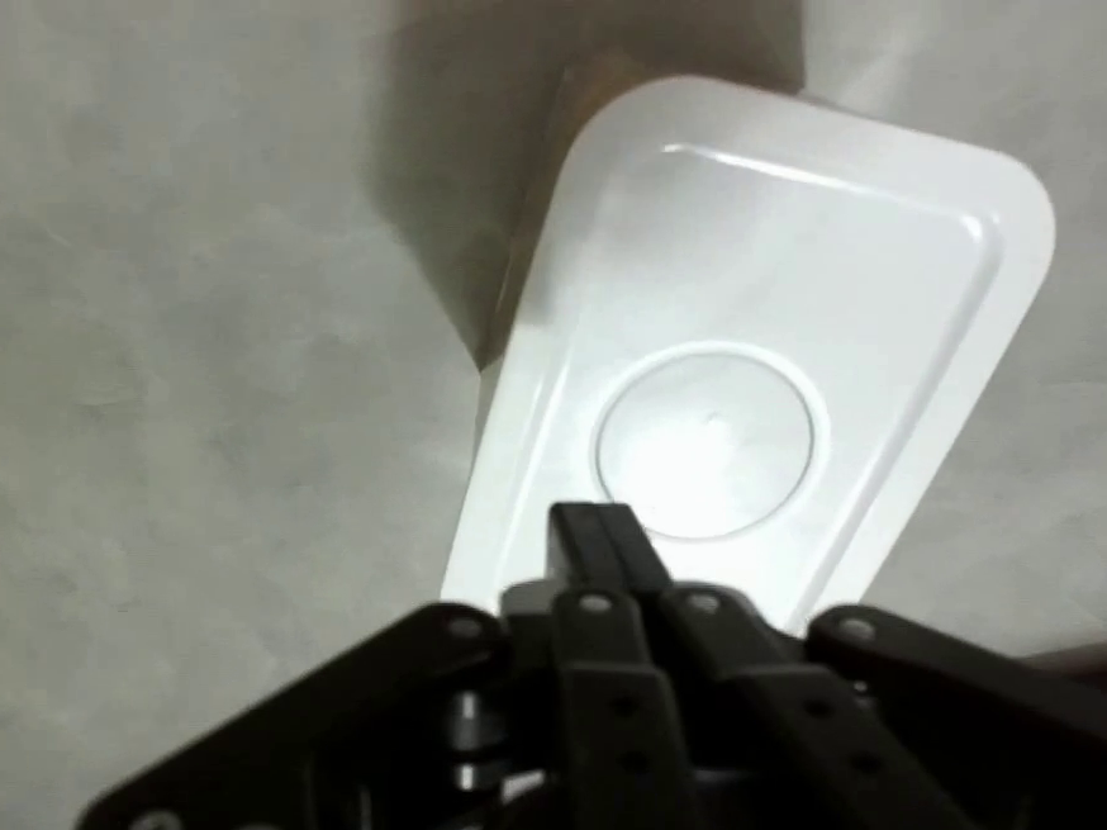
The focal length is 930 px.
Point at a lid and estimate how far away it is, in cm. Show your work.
Position in the image: (763, 266)
Edges: (511, 320), (956, 438)
Span in pixels = √((956 - 511)² + (438 - 320)²) = 460 px
Actual span ≈ 10.7 cm
Distance = focal length × actual span / span in pixels = 930 × 10.7 / 460 = 21.6 cm
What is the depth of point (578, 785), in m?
0.085
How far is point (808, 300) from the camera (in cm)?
20.4
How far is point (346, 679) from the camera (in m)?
0.108
